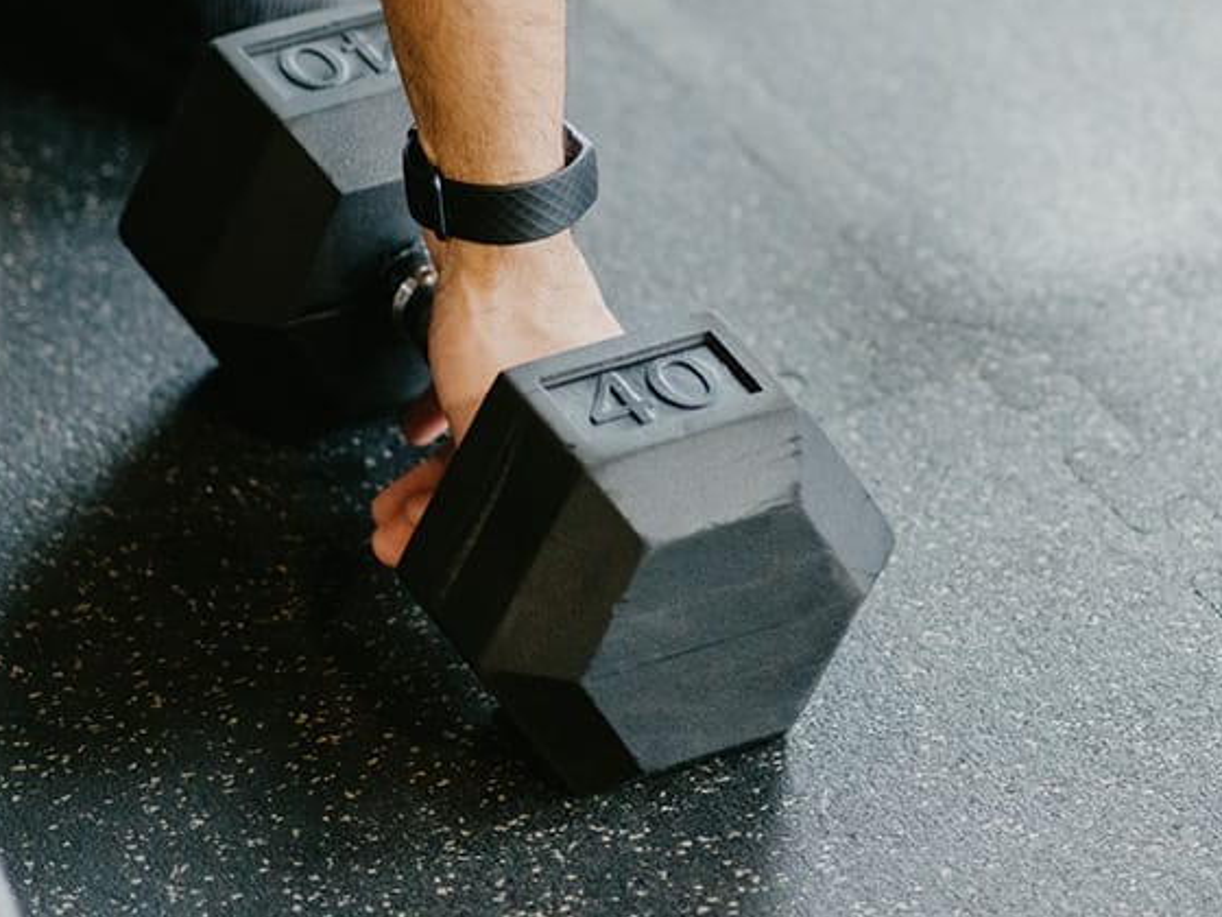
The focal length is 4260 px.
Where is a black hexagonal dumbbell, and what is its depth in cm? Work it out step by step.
Location: (568, 459)
Edges: (188, 99), (797, 708)
Size in the image = sqrt((797 - 188)^2 + (708 - 99)^2) = 861 px
Physical size: about 29.2 cm
Distance from the camera = focal length * physical size / size in the image = 4260 * 29.2 / 861 = 144.5 cm
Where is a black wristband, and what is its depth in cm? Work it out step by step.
Location: (502, 199)
Edges: (406, 201), (598, 193)
Size in the image = sqrt((598 - 406)^2 + (201 - 193)^2) = 192 px
Physical size: about 6.6 cm
Distance from the camera = focal length * physical size / size in the image = 4260 * 6.6 / 192 = 146.4 cm
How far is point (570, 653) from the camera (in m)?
1.408
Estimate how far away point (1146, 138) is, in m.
1.821
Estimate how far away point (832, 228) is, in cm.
176.0
